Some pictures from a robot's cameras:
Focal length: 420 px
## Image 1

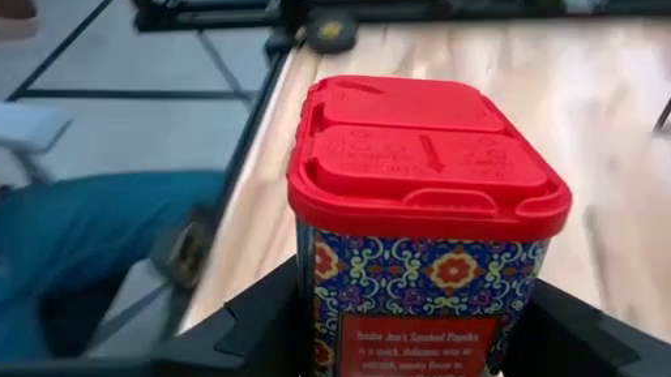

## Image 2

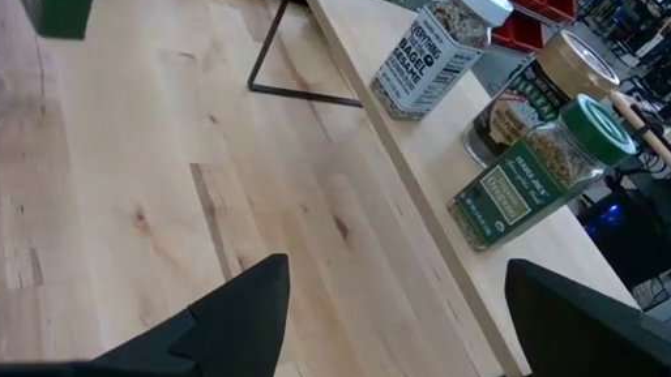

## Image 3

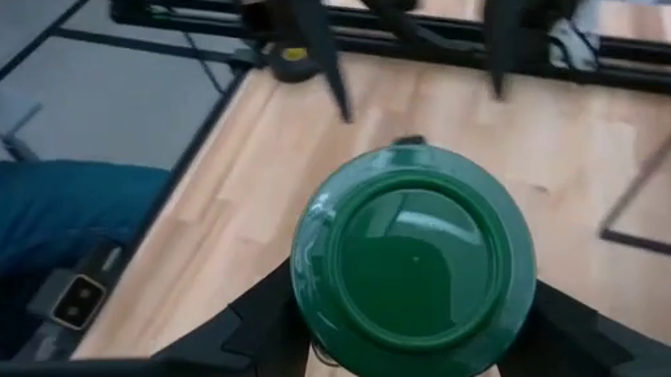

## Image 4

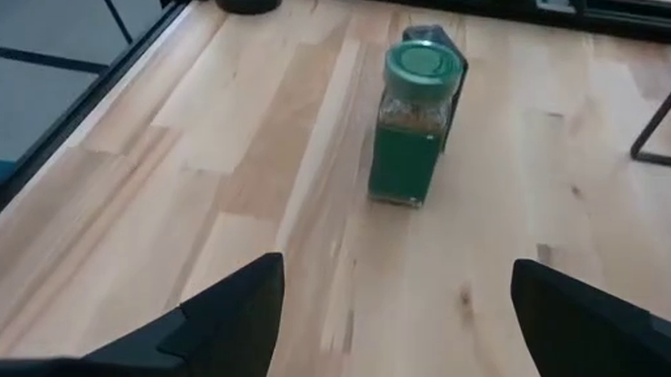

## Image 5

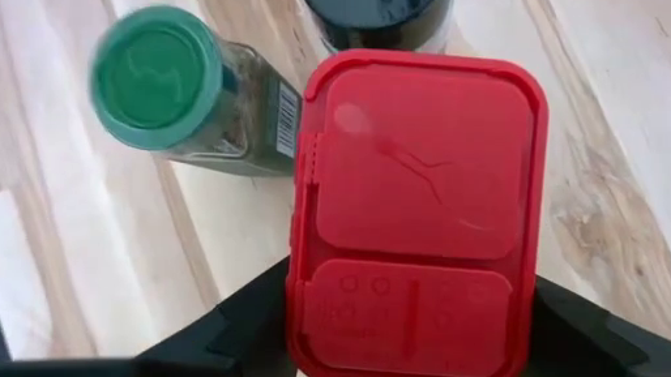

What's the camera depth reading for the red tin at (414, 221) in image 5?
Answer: 3.1in
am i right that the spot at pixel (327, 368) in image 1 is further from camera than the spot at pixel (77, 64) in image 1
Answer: no
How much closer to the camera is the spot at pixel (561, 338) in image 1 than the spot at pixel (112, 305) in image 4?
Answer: 7.3in
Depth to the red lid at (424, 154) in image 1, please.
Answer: 2.8in
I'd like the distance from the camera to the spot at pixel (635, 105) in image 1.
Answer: 18.5in
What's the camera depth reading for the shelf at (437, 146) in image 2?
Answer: 13.3in
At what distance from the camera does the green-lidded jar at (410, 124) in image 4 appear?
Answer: 9.8in
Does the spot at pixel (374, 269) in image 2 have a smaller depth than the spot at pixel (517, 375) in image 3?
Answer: no
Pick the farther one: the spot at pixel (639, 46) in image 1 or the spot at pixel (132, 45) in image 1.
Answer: the spot at pixel (132, 45) in image 1
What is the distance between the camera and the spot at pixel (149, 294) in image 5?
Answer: 9.7in
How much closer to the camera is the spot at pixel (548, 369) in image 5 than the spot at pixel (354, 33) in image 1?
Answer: 21.4in
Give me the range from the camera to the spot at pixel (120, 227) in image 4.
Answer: 11.4in
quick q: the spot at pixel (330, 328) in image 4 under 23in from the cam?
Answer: yes
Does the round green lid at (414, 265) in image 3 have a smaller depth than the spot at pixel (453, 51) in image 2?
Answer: yes
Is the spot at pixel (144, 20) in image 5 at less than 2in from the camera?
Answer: no
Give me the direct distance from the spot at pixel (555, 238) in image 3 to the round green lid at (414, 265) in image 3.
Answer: 15.4in
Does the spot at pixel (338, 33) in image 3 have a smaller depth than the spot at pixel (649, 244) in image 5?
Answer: no
